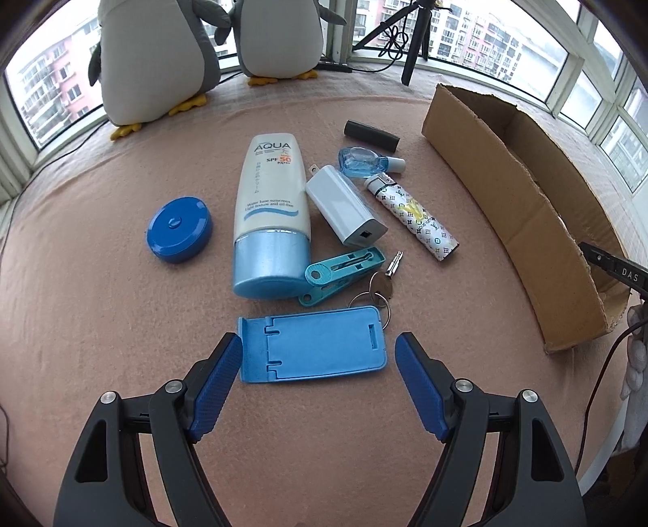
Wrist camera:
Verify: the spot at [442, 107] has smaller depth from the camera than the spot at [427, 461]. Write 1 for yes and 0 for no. 0
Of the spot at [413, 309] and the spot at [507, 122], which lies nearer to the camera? spot at [413, 309]
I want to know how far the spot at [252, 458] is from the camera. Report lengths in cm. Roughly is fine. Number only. 10
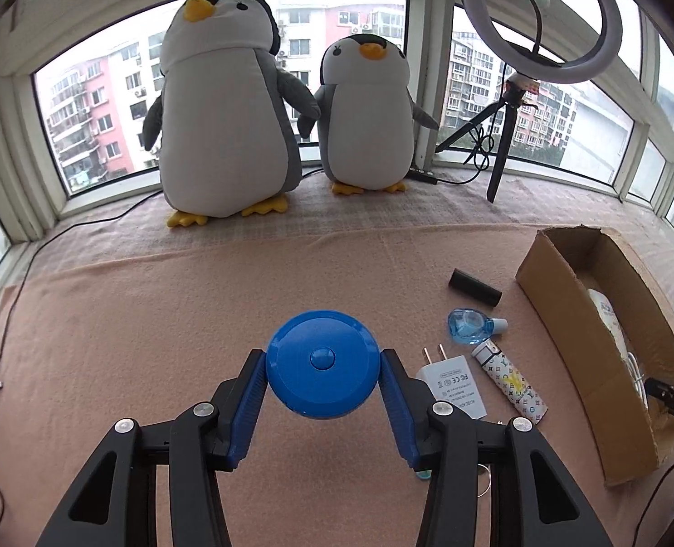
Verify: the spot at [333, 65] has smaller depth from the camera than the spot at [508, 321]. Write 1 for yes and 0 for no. 0
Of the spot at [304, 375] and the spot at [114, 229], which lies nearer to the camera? spot at [304, 375]
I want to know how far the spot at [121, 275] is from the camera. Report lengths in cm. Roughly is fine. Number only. 24
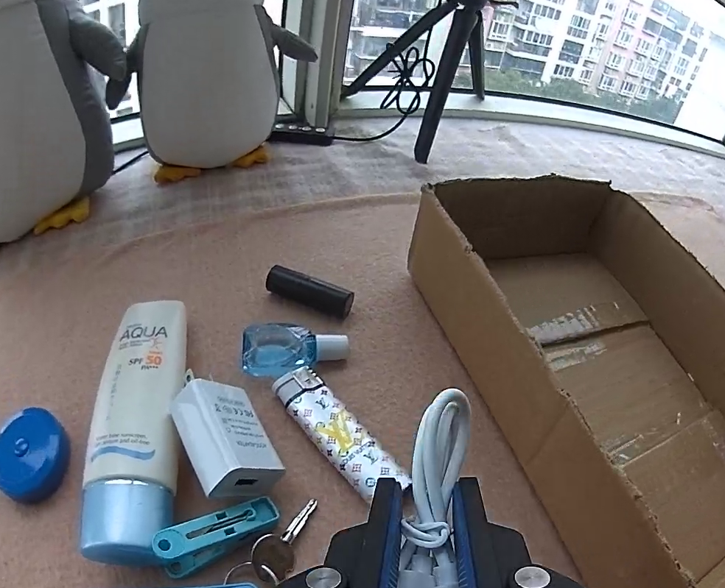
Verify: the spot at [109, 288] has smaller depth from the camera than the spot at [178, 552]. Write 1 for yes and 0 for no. 0
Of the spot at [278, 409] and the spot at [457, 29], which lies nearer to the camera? spot at [278, 409]
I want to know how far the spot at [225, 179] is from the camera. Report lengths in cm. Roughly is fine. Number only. 37
